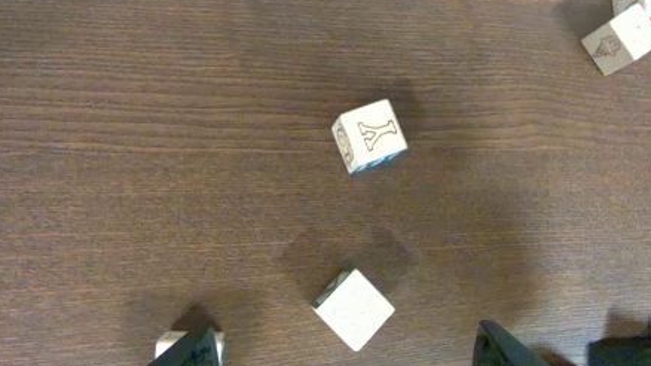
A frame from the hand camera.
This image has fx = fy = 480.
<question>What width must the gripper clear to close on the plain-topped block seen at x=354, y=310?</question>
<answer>about 3.4 cm</answer>
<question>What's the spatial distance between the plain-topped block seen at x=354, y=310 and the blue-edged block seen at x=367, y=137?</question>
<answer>about 9.2 cm</answer>
